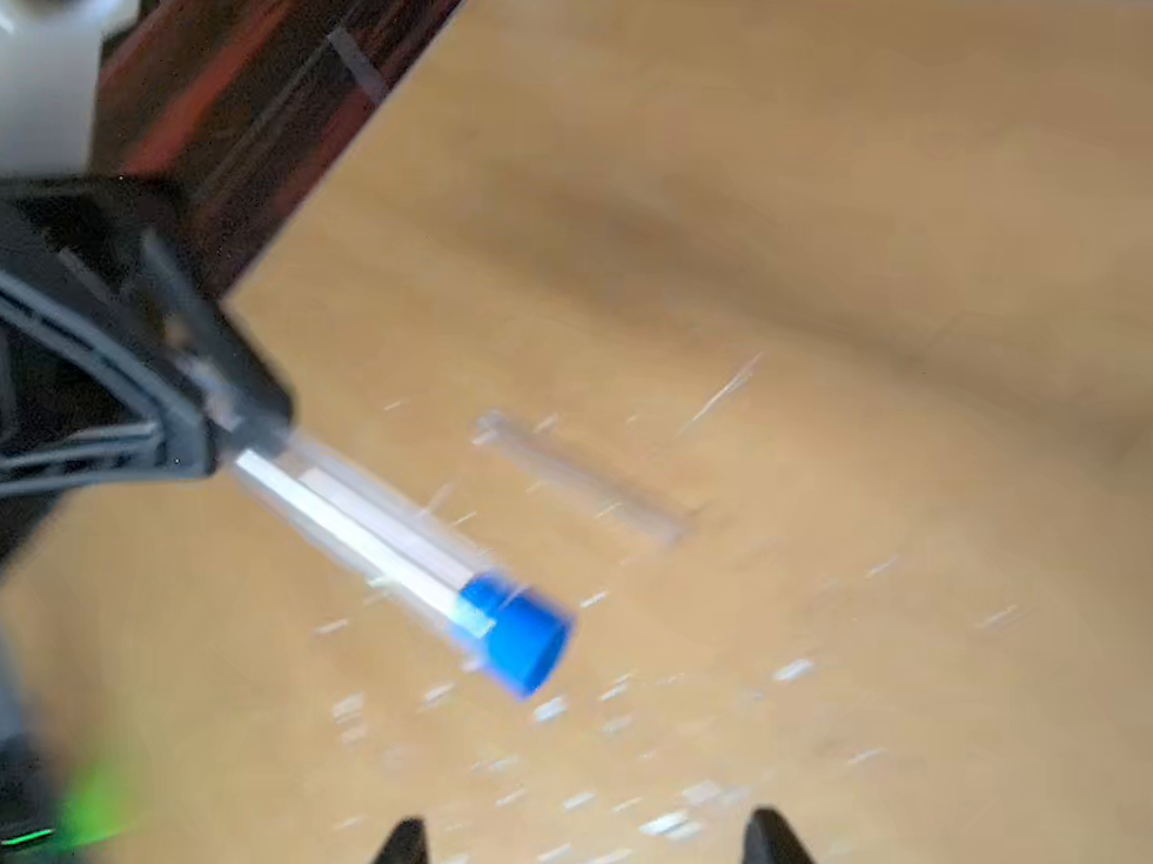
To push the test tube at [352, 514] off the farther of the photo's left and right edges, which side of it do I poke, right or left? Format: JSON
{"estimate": "left"}

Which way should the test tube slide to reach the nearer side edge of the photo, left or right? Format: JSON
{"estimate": "left"}

